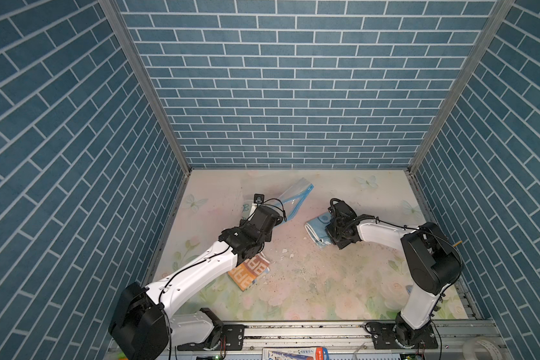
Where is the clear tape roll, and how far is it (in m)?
(486, 355), 0.733 m
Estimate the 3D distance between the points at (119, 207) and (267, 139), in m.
0.65
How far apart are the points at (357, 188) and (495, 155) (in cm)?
53.2
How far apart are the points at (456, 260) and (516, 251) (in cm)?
36.2
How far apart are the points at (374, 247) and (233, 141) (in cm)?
78.8
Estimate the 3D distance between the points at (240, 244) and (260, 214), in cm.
9.5
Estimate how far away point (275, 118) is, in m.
1.04
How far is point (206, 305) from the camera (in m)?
0.82
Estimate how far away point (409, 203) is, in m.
1.11
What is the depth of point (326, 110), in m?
1.01
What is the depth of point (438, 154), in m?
1.08
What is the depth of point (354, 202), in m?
1.10
